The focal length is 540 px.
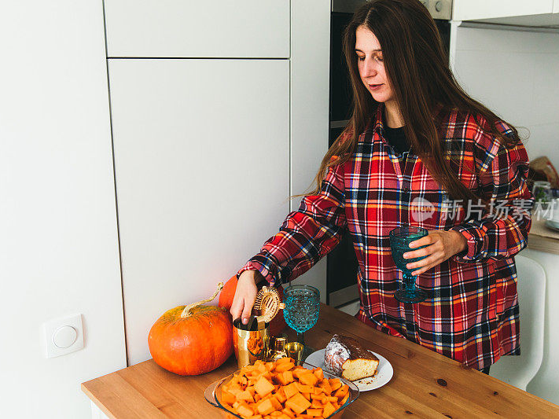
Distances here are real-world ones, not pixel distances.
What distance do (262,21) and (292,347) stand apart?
0.82 meters

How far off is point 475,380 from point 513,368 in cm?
72

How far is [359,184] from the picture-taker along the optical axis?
1.44 m

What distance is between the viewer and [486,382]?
1193mm

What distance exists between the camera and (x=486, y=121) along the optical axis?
1366mm

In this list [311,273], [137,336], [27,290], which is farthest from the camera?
[311,273]

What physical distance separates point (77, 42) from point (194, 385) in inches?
30.3

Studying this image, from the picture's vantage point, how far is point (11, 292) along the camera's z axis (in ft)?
3.60

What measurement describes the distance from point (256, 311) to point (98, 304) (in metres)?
0.36

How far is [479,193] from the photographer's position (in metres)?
1.42

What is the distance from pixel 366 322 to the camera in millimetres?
1522

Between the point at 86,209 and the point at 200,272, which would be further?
the point at 200,272

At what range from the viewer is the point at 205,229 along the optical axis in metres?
1.40

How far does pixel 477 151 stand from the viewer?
4.45 ft

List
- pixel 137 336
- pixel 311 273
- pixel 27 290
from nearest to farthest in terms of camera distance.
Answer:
pixel 27 290, pixel 137 336, pixel 311 273

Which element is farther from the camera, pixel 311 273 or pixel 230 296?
pixel 311 273

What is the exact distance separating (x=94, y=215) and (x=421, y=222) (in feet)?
2.60

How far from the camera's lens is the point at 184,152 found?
4.33 ft

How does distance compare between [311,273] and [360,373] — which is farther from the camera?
[311,273]

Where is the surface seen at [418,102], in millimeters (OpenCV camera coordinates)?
(338, -260, 1330)

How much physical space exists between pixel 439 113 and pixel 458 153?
0.11 meters

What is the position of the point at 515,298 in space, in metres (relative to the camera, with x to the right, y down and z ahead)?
(0.65, 0.25, 1.52)

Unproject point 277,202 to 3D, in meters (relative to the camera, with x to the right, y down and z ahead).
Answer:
(0.00, -0.02, 1.55)
